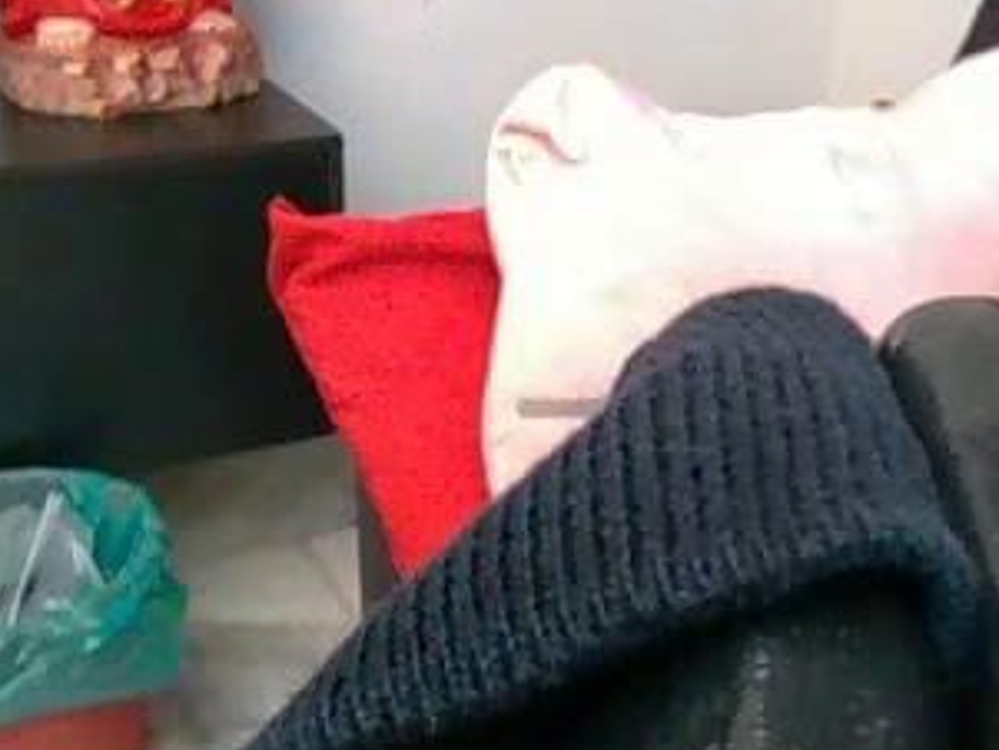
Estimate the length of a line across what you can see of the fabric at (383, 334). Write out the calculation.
Actual size ≈ 19.7 cm
Edges: (383, 220), (383, 532)
Apparent size = 532 - 220 = 312 px
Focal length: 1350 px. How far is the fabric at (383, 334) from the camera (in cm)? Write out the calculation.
Distance = focal length * actual size / apparent size = 1350 * 19.7 / 312 = 85.2 cm
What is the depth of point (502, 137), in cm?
77.5
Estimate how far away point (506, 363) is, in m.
0.739
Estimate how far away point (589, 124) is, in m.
0.757
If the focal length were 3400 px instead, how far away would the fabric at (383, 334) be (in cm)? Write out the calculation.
Distance = focal length * actual size / apparent size = 3400 * 19.7 / 312 = 214.7 cm
